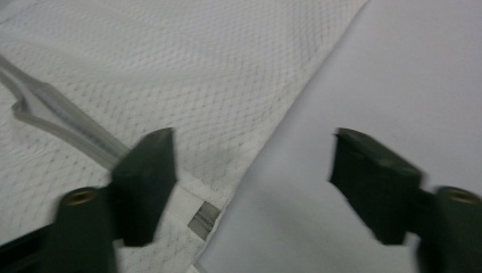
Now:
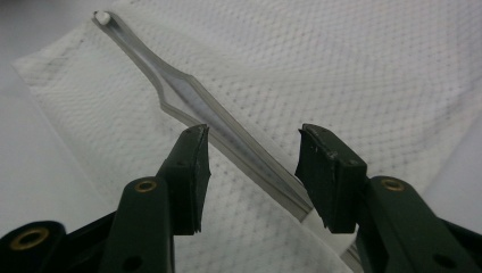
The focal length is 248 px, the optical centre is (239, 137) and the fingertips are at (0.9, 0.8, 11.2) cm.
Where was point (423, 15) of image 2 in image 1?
[270, 18]
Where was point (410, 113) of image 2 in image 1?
[255, 95]
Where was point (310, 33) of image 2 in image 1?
[174, 39]
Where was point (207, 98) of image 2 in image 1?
[62, 102]
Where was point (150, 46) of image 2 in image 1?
[15, 62]
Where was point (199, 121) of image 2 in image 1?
[59, 125]
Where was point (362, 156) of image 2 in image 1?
[204, 133]
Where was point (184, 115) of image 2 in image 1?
[42, 122]
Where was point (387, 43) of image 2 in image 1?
[240, 42]
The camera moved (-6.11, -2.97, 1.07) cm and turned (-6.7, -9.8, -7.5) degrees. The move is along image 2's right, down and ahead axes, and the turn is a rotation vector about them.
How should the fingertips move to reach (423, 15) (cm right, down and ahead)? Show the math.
Match in image 1: (270, 18)
Lens distortion: small
Corrected for the turn = (270, 18) rotated by (6.7, 9.8, 7.5) degrees = (337, -18)
Shift in x = 337 - 423 = -86 px
Pixels from centre = 337 - 239 = 98 px
Depth = (focal length · move right - pixels from centre · move ahead) / shift = (248 · (-6.11) - 98 · 1.07) / (-86) = (-1515.28 - 104.86) / (-86) = -1620.14 / (-86) = 18.8 cm
Right of the camera ≈ 14.1 cm
Down from the camera ≈ -9.4 cm
Offset = (right, down, depth) - fingertips = (14.1, -9.4, 18.8) - (0.9, 0.8, 11.2) = (13.2, -10.2, 7.6) cm
Would the fingertips close on that exact spot? no
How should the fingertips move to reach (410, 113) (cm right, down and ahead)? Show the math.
Match in image 1: (255, 95)
Lens distortion: small
Corrected for the turn = (255, 95) rotated by (6.7, 9.8, 7.5) degrees = (307, 68)
Shift in x = 307 - 410 = -103 px
Pixels from centre = 307 - 239 = 68 px
Depth = (focal length · move right - pixels from centre · move ahead) / shift = (248 · (-6.11) - 68 · 1.07) / (-103) = (-1515.28 - 72.76) / (-103) = -1588.04 / (-103) = 15.4 cm
Right of the camera ≈ 10.8 cm
Down from the camera ≈ -1.5 cm
Offset = (right, down, depth) - fingertips = (10.8, -1.5, 15.4) - (0.9, 0.8, 11.2) = (9.9, -2.3, 4.2) cm
Would the fingertips close on that exact spot? no
